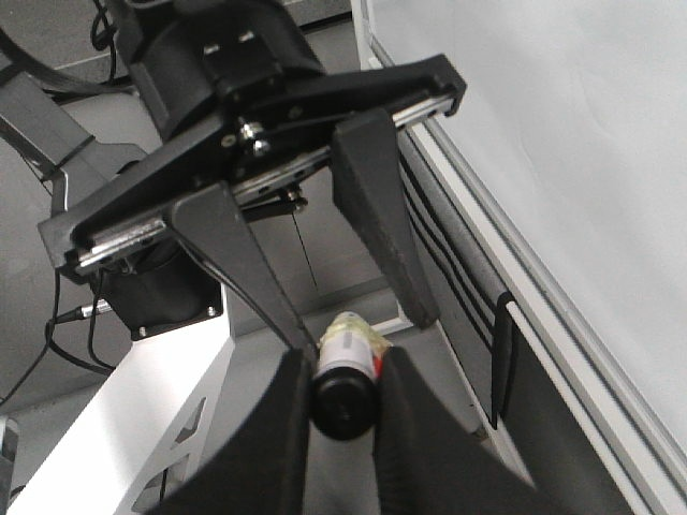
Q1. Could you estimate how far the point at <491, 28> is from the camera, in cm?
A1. 37.8

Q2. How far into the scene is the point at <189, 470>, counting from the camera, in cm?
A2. 56.5

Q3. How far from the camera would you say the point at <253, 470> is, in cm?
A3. 7.0

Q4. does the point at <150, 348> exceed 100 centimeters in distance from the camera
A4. no

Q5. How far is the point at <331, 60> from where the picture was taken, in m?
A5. 0.931

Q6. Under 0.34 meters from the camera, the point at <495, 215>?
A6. no

